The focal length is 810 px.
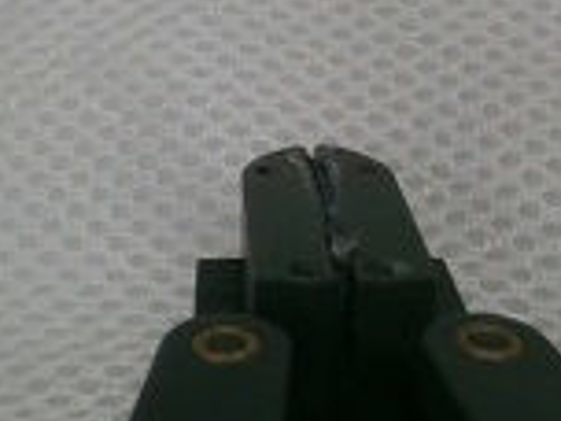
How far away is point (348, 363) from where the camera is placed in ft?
0.26

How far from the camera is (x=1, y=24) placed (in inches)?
6.51

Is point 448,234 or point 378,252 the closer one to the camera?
point 378,252

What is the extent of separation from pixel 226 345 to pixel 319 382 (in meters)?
0.01

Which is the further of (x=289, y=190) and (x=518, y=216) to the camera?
(x=518, y=216)

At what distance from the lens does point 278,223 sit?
0.09 m

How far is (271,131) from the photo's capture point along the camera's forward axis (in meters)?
0.15

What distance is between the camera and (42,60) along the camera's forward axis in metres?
0.16

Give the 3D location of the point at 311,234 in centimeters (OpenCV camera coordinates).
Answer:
(0.3, 0.3, 8.6)

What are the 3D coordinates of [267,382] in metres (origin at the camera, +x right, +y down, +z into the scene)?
(-0.001, 0.014, 0.067)

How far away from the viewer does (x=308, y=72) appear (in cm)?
15.7

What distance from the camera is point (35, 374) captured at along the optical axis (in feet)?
0.41

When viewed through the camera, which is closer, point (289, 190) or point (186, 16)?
point (289, 190)

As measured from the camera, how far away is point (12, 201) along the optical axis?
0.15m

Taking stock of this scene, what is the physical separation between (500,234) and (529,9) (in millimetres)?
49

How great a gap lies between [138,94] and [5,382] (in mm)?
61
